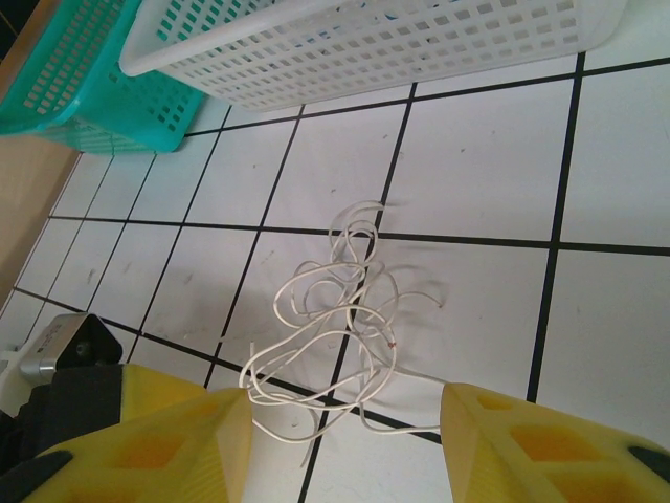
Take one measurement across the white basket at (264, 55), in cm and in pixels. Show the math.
True span ≈ 29.5 cm
Opposite edges: (121, 55), (563, 55)
Span in the image = 563 − 121 = 442 px
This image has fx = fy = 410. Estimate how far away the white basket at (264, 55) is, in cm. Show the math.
Depth = focal length × true span ÷ span in the image = 410 × 29.5 ÷ 442 = 27.4 cm
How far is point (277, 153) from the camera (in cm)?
33.4
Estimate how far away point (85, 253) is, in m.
0.452
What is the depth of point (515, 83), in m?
0.240
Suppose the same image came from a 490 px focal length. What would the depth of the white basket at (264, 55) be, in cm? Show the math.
Depth = focal length × true span ÷ span in the image = 490 × 29.5 ÷ 442 = 32.7 cm
